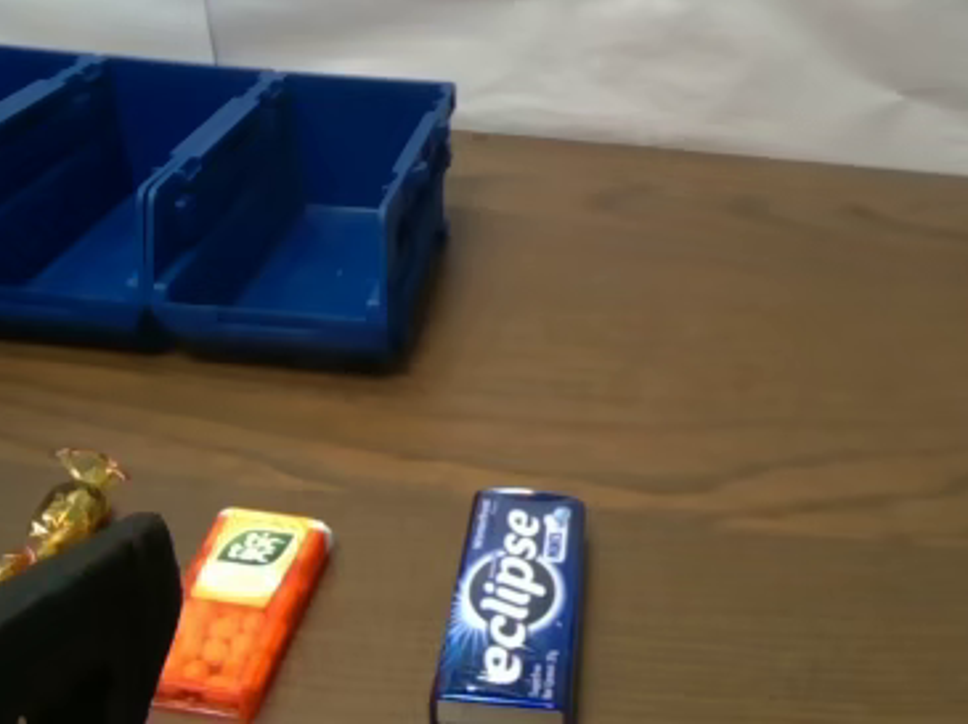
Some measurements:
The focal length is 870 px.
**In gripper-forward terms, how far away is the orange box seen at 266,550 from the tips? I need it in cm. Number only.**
12.5

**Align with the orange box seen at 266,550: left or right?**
left

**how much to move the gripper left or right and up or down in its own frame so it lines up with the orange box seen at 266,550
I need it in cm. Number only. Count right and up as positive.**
-10.8, -14.2

